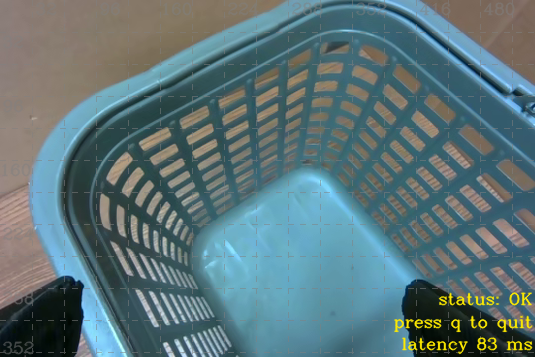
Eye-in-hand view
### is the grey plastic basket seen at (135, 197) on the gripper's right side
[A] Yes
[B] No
B

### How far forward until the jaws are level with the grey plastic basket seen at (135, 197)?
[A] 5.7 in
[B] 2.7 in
A

